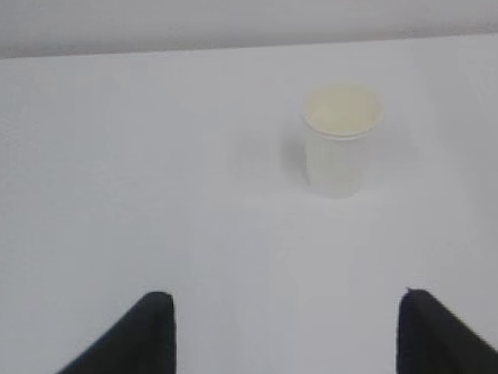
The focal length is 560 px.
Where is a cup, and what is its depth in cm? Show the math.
Location: (342, 113)
Endpoints: (342, 84), (342, 196)
Size in the image = 196 − 84 = 112 px
Actual size ≈ 10.0 cm
Distance from the camera = focal length × actual size ÷ size in the image = 560 × 10.0 ÷ 112 = 50.0 cm
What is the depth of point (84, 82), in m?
0.640
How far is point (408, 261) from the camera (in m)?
0.465
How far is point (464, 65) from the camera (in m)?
0.663
